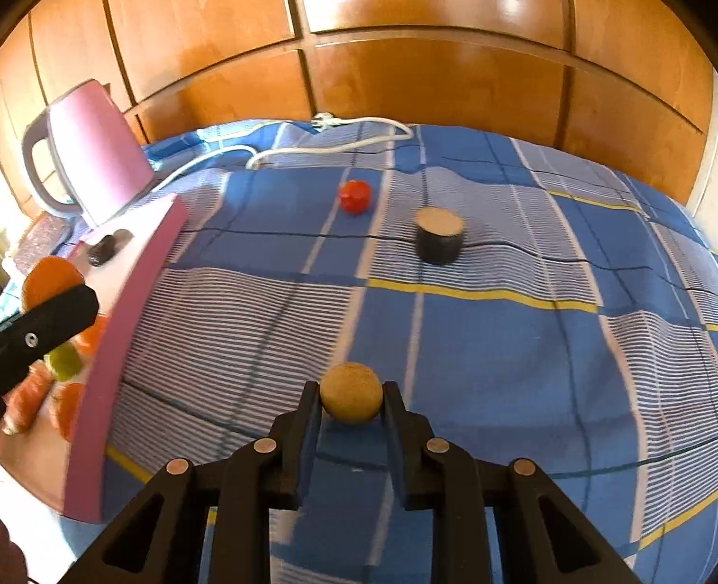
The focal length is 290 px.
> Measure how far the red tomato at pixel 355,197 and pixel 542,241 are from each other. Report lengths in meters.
~0.154m
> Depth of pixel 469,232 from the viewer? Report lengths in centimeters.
~20.8cm
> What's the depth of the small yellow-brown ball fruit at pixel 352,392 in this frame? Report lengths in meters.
~0.102m
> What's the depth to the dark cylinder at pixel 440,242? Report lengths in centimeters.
~17.6cm
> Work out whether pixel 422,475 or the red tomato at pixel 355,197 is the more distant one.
the red tomato at pixel 355,197
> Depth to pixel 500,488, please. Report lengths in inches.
~2.3in
